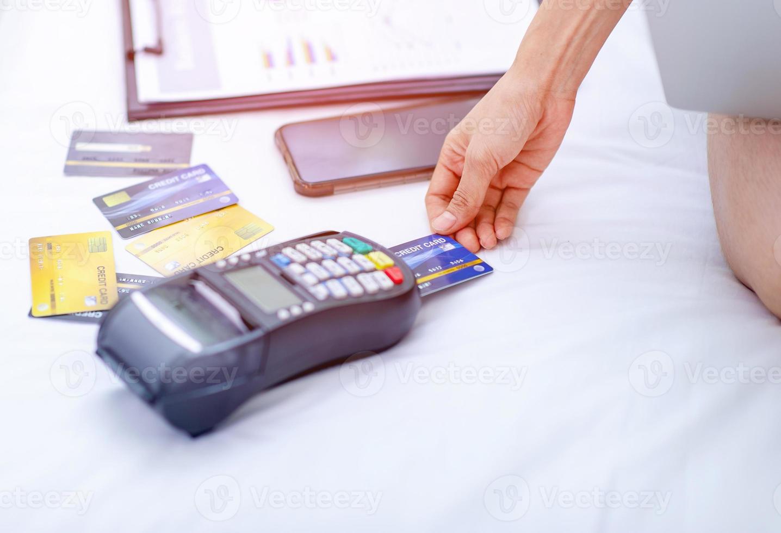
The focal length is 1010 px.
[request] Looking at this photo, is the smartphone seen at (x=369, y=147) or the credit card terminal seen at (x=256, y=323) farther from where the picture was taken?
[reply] the smartphone
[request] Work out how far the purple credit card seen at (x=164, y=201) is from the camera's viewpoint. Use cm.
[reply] 65.7 centimetres
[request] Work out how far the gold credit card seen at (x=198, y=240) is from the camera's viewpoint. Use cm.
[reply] 63.2 centimetres
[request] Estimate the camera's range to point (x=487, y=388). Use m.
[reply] 0.545 metres
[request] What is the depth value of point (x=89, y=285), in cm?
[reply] 58.9 centimetres
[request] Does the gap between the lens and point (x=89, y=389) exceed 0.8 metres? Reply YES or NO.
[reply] NO
